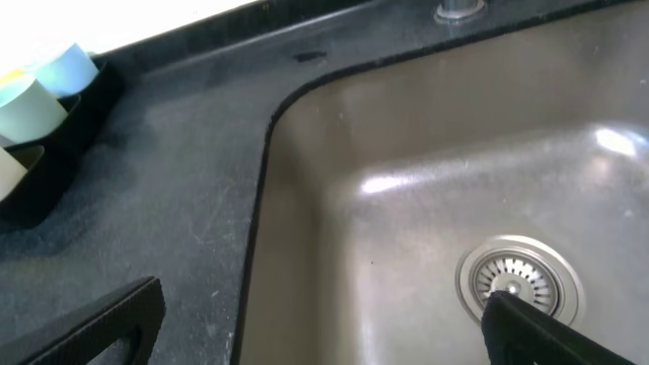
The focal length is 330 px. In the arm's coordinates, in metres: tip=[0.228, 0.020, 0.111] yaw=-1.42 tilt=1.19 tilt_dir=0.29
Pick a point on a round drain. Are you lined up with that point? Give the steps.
Round drain: pixel (519, 284)
Where the gripper would land if lowered straight down: (384, 359)
Error right in the image ≈ 0.127 m
Error up in the image ≈ 0.114 m
Image right, in the arm's axes = (cos(yaw), sin(yaw)) = (cos(-1.42), sin(-1.42)) = (0.150, -0.989)
Image up, in the arm's axes = (-sin(yaw), cos(yaw)) = (0.989, 0.150)
Move = error right × image right + error up × image up = 0.127 × (0.150, -0.989) + 0.114 × (0.989, 0.150) = (0.132, -0.109) m
New position = tip + move = (0.228, 0.020) + (0.132, -0.109) = (0.360, -0.089) m
Distance to move = √(0.132² + (-0.109)²) = 0.171 m
Lined up (within 0.02 m)? 0.171 ≥ 0.02, so no
